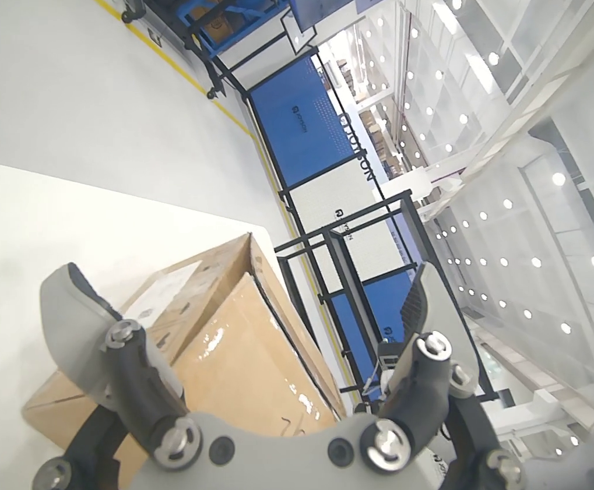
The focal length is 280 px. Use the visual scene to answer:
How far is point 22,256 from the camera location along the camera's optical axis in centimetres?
24.2

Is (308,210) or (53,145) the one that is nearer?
(53,145)

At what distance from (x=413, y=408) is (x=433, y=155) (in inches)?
297.72

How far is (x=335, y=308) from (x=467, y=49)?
18.043ft

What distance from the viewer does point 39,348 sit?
228mm

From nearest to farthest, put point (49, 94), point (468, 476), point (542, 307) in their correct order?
1. point (468, 476)
2. point (49, 94)
3. point (542, 307)

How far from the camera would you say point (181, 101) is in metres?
2.077

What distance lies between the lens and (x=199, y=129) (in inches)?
85.61

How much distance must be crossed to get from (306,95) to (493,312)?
6406mm

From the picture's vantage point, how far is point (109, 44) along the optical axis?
60.08 inches

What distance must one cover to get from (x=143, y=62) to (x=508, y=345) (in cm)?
795.8

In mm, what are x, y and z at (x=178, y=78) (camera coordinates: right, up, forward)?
(-941, 1330, 2176)

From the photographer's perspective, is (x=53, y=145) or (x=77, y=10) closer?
(x=53, y=145)

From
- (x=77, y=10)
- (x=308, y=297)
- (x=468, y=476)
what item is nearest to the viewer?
(x=468, y=476)

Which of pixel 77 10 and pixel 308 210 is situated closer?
pixel 77 10

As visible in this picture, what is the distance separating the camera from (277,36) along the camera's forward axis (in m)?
2.801

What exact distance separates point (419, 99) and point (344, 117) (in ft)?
14.161

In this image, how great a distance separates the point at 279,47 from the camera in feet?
10.152

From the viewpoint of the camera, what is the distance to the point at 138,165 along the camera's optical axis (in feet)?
4.530

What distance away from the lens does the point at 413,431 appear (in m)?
0.061

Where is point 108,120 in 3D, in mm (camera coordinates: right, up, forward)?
(-913, 603, 1291)

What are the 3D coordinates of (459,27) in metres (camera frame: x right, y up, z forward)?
(2.988, 3.999, 5.087)

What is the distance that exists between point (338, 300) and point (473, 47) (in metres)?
5.496
